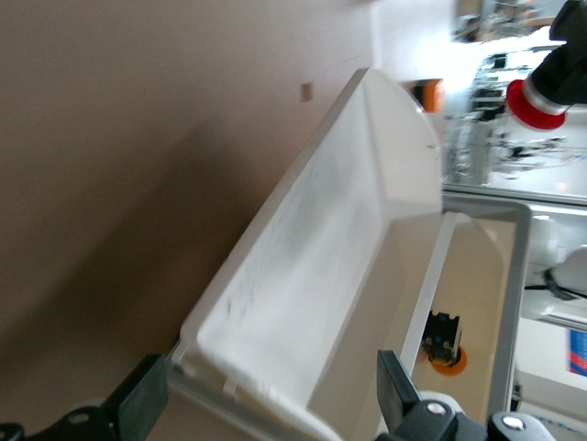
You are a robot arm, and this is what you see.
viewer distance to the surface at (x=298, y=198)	26.2 centimetres
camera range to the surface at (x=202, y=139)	35.3 centimetres
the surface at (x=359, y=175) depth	35.0 centimetres
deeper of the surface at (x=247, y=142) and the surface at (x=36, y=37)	The surface at (x=247, y=142)
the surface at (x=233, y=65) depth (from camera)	37.5 centimetres
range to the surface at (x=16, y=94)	21.9 centimetres
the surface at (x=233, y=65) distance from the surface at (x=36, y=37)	18.7 centimetres
